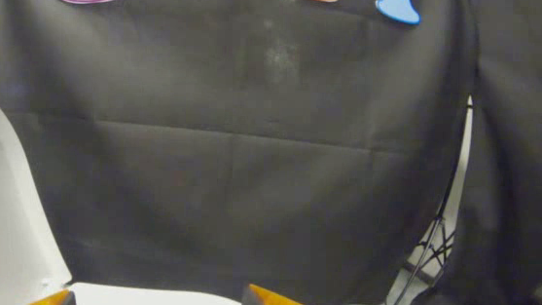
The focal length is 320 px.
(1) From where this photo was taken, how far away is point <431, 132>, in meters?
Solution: The camera is 0.862 m from point <431, 132>.
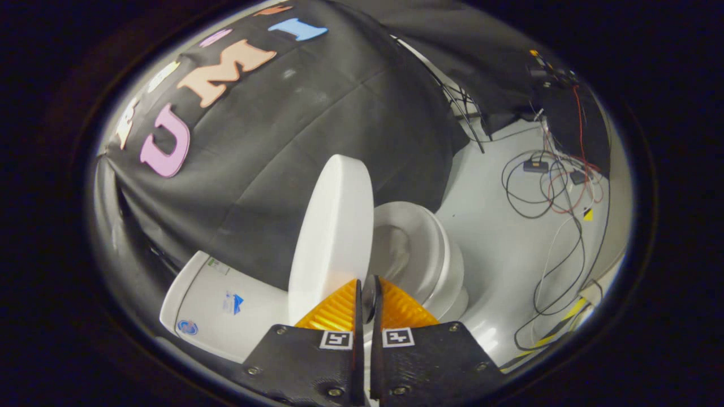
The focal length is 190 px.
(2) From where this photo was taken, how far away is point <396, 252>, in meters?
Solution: The camera is 0.317 m from point <396, 252>.
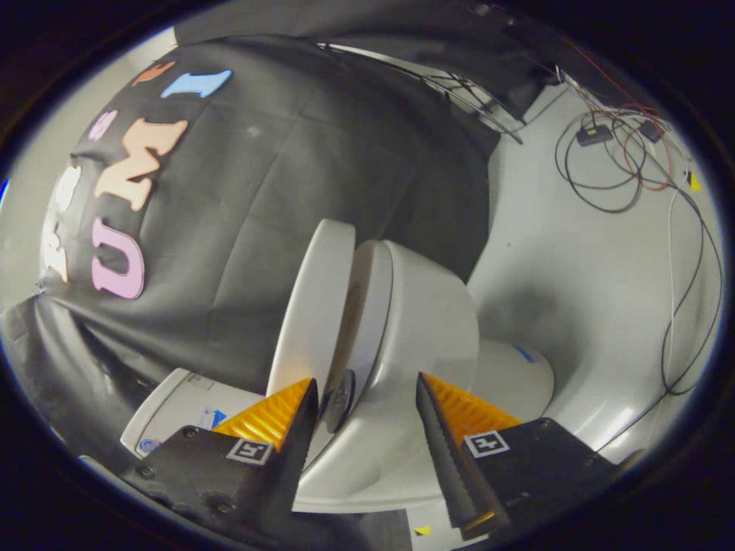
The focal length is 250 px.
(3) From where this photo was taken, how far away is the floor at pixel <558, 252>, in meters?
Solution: The camera is 0.436 m from the floor at pixel <558, 252>.
